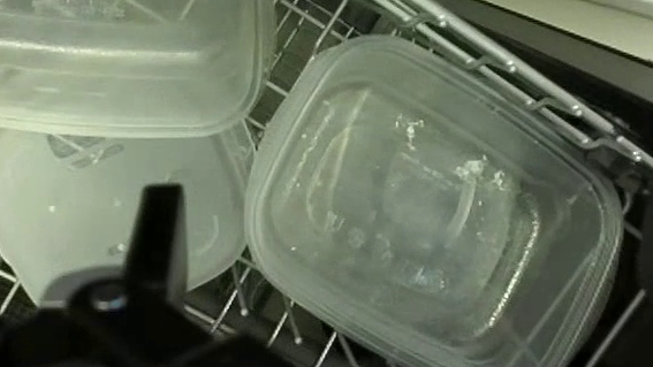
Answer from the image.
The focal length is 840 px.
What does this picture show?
Translucent plastic containers sit on a metal wire rack, with a dark, blurry object, probably part of the gripper, at the lower left.

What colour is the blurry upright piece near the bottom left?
Black

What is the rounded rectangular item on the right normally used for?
It is normally used for storing food.

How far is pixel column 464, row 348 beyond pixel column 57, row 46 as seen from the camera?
About 9.9cm

